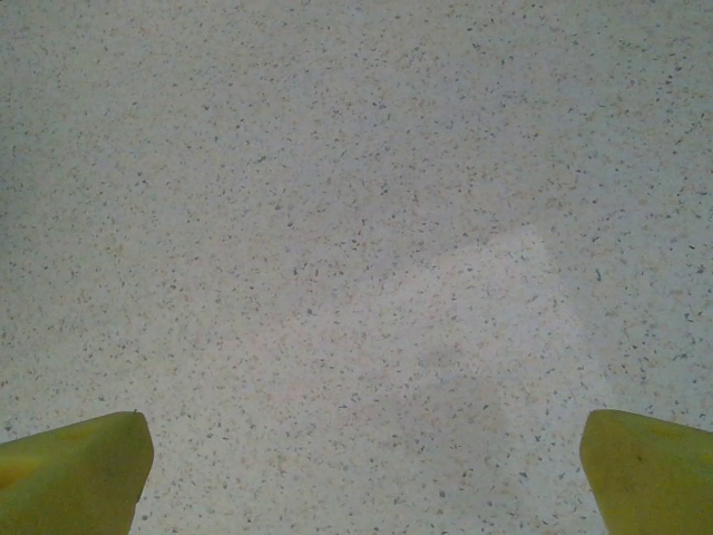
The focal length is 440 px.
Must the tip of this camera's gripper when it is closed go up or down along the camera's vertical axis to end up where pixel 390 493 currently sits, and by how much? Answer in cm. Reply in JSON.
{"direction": "down", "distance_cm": 10.3}

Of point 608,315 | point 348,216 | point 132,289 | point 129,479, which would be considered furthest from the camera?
point 132,289

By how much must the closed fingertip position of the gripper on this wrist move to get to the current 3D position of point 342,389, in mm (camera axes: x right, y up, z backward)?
(-12, -44, -198)

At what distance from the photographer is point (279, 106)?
0.350 metres

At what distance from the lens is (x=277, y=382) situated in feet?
0.985

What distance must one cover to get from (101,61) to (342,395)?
14.61 inches

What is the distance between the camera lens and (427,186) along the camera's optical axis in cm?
31.1

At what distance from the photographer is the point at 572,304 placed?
0.903 ft

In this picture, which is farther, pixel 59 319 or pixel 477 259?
pixel 59 319

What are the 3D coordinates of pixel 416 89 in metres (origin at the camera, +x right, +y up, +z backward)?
(0.044, 0.138, -0.329)

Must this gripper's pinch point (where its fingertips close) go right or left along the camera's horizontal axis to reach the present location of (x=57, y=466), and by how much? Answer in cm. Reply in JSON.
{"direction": "left", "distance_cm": 4.8}

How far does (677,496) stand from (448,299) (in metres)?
0.225

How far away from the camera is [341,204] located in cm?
32.0

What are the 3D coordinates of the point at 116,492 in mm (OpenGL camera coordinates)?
(-46, -42, -82)

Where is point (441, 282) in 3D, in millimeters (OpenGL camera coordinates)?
(56, -7, -294)

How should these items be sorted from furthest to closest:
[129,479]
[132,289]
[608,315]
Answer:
[132,289], [608,315], [129,479]

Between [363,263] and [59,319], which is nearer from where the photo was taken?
[363,263]

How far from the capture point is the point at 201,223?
1.113ft

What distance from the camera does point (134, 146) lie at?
0.368 meters

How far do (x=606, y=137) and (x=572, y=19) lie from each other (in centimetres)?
9.8

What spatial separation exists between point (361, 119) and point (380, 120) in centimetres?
1.5

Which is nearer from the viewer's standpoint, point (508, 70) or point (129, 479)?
point (129, 479)

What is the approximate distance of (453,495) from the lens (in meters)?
0.264

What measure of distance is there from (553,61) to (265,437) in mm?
334

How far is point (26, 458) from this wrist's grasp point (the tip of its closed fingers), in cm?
6.0

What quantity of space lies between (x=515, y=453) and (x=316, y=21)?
1.173 ft

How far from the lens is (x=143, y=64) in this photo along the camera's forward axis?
38.7 centimetres
